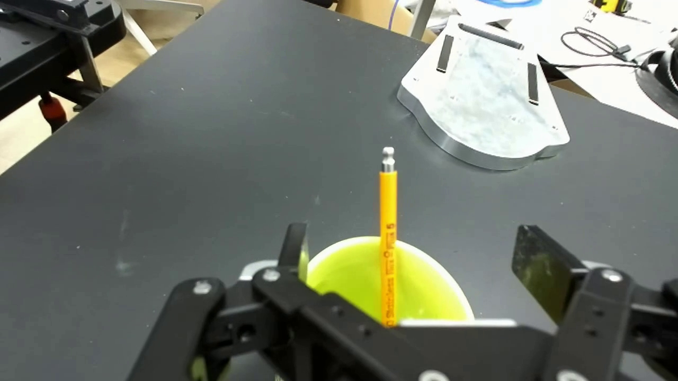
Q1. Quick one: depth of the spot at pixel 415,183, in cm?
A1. 35.9 centimetres

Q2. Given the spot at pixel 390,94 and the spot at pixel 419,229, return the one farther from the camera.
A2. the spot at pixel 390,94

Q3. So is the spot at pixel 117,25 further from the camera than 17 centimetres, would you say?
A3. yes

